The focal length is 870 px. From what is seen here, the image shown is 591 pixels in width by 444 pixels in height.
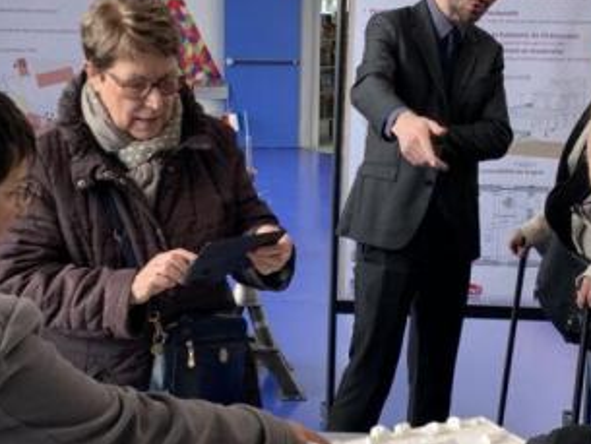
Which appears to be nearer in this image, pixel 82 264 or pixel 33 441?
pixel 33 441

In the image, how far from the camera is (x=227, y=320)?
1.72 metres

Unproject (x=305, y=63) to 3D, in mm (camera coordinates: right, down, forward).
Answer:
(106, -1775, 9631)

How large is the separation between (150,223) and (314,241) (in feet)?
13.7

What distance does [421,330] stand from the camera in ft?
8.52

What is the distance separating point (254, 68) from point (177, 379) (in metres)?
8.05

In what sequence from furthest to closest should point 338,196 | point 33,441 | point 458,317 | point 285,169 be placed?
point 285,169
point 338,196
point 458,317
point 33,441

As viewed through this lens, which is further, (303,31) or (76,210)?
(303,31)

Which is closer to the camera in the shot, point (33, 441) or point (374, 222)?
point (33, 441)

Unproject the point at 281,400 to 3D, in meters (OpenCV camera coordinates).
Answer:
(-0.06, 0.69, 3.49)

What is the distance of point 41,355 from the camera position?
0.98 meters

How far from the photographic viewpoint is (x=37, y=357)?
0.97m

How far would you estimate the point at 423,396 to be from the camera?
2.64 metres

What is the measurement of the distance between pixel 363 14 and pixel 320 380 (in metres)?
1.53

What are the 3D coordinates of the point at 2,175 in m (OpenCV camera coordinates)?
(-0.37, -0.06, 1.08)

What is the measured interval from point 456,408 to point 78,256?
2099 mm

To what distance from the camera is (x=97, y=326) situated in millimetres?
1633

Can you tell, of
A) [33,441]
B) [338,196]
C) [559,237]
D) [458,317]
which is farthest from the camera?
[338,196]

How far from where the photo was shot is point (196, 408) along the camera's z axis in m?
1.20

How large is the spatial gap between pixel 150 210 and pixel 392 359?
1085 millimetres

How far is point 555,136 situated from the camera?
3.38 m

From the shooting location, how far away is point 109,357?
1.69 m

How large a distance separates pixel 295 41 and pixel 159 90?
798 cm
